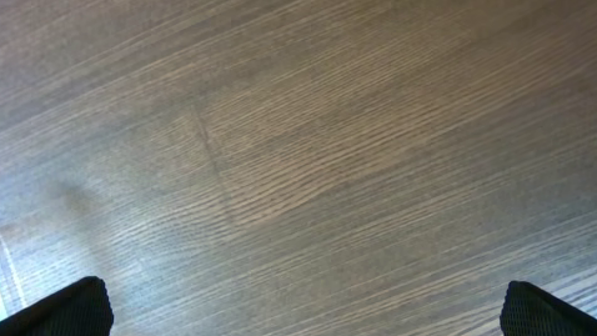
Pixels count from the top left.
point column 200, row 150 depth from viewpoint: 299 millimeters
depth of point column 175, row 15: 313 millimeters
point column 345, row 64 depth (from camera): 292 millimeters
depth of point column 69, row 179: 309 millimeters
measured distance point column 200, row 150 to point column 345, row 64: 123 millimeters
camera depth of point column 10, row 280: 306 millimeters
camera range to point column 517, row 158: 271 millimeters
